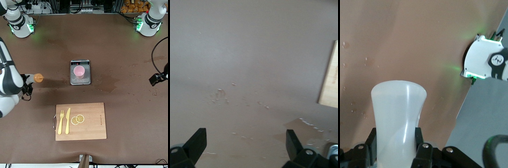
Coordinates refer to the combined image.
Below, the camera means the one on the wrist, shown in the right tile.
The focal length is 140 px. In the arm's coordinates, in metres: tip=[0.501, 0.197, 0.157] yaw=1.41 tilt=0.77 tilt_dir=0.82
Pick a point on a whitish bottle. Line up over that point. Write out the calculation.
Whitish bottle: at (398, 115)
Spot straight below the gripper: (349, 84)
Error right in the image ~ -0.005 m (as if seen from straight overhead; perspective puts the point's pixel right of the landing spot)
Error up in the image ~ 0.041 m (as if seen from straight overhead; perspective puts the point's pixel below the landing spot)
Image right, in the arm's axes = (cos(yaw), sin(yaw)) = (cos(1.41), sin(1.41)) = (0.160, 0.987)
Image up, in the arm's axes = (-sin(yaw), cos(yaw)) = (-0.987, 0.160)
Move = error right * image right + error up * image up = -0.005 * (0.160, 0.987) + 0.041 * (-0.987, 0.160) = (-0.041, 0.002) m
Target = tip + move = (0.501, 0.197) + (-0.041, 0.002) = (0.460, 0.199) m
Length of the move = sqrt((-0.041)**2 + 0.002**2) = 0.041 m
Lined up already (within 0.02 m)? 0.041 >= 0.02, so no
